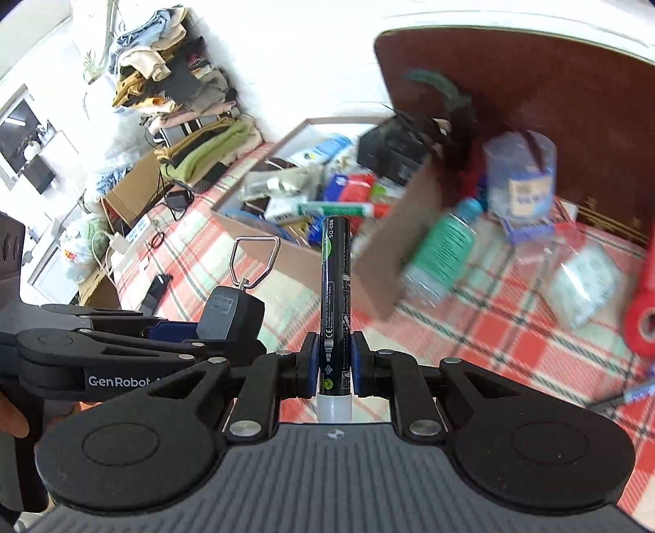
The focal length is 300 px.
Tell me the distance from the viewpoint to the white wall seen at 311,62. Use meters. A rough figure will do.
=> 0.49 m
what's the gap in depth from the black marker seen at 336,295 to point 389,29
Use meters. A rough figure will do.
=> 0.20 m
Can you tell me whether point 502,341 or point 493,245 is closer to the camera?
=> point 502,341
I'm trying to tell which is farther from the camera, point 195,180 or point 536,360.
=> point 195,180
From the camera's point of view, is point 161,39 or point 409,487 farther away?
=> point 161,39
